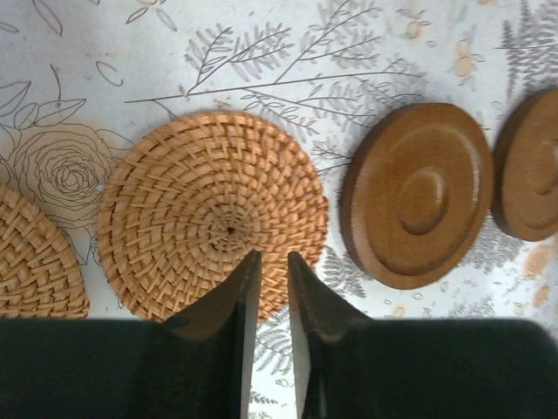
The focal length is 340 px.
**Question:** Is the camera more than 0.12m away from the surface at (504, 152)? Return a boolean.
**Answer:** True

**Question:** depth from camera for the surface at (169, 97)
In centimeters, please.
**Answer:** I'd say 13.7cm.

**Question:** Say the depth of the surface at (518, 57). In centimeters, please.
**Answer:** The depth is 21.2cm.

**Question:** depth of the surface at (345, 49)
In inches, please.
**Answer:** Roughly 6.4in from the viewpoint.

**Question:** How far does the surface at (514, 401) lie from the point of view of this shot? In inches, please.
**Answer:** That's 1.2in.

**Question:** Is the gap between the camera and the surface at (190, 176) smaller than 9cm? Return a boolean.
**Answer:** False

